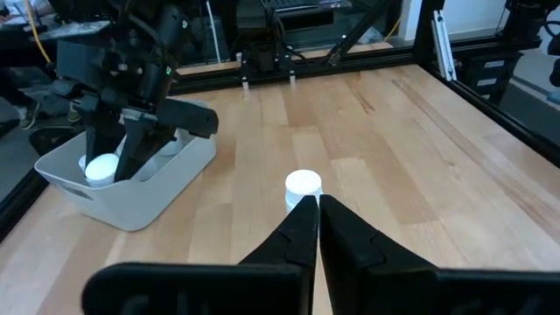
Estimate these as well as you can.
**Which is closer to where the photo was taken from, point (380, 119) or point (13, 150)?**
point (380, 119)

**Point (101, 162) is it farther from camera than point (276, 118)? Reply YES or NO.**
NO

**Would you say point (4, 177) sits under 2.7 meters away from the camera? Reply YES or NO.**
YES

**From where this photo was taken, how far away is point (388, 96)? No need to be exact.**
0.55 meters

